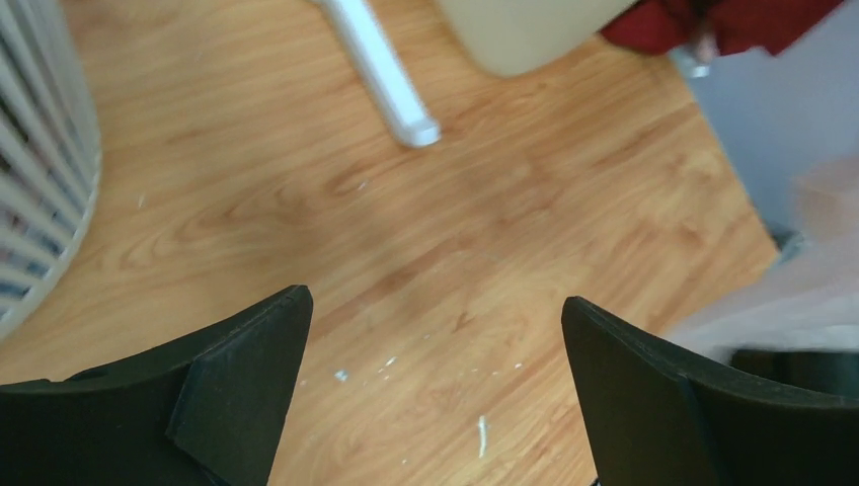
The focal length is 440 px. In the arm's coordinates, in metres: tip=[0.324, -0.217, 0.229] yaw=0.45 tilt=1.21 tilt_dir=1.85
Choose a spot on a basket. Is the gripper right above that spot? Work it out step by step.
Basket: pixel (49, 124)
Spot straight below the gripper: (325, 345)
Offset right in the picture ~ -0.147 m
Offset up in the picture ~ 0.074 m
Picture right, in the arm's axes = (cos(yaw), sin(yaw)) = (cos(0.45), sin(0.45)) = (0.900, 0.435)
Picture up, in the arm's axes = (-sin(yaw), cos(yaw)) = (-0.435, 0.900)
Move = offset right * picture right + offset up * picture up = -0.147 * (0.900, 0.435) + 0.074 * (-0.435, 0.900) = (-0.164, 0.003) m
New position = tip + move = (0.324, -0.217) + (-0.164, 0.003) = (0.160, -0.214) m
Length of the move = sqrt((-0.164)**2 + 0.003**2) = 0.164 m
Lined up (within 0.02 m)? 0.164 >= 0.02, so no
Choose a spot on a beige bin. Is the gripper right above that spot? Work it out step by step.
Beige bin: pixel (517, 34)
Spot straight below the gripper: (325, 345)
Offset right in the picture ~ 0.137 m
Offset up in the picture ~ 0.285 m
Picture right, in the arm's axes = (cos(yaw), sin(yaw)) = (cos(0.45), sin(0.45)) = (0.900, 0.435)
Picture up, in the arm's axes = (-sin(yaw), cos(yaw)) = (-0.435, 0.900)
Move = offset right * picture right + offset up * picture up = 0.137 * (0.900, 0.435) + 0.285 * (-0.435, 0.900) = (-0.001, 0.316) m
New position = tip + move = (0.324, -0.217) + (-0.001, 0.316) = (0.323, 0.099) m
Length of the move = sqrt((-0.001)**2 + 0.316**2) = 0.316 m
Lined up (within 0.02 m)? 0.316 >= 0.02, so no
